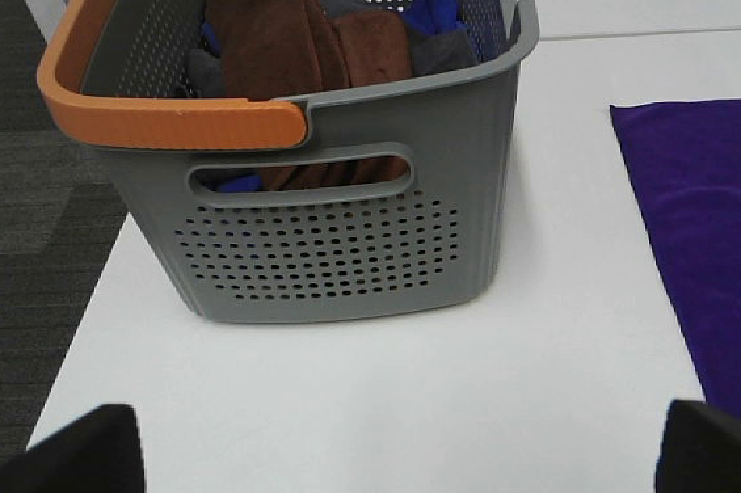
**Question:** For alignment with the orange handle, is a left correction of the hand required?
A) No
B) Yes
**Answer:** B

**Question:** you're the gripper. is the grey basket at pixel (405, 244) less than 100 millimetres from your fingertips?
A) No
B) Yes
**Answer:** A

**Question:** Approach-axis distance from fingertips to the orange handle, please.
A) 108 millimetres
B) 237 millimetres
**Answer:** B

**Question:** How far is the orange handle displaced vertically from the end effector's aim, in the end effector frame?
A) up: 29 millimetres
B) down: 29 millimetres
**Answer:** A

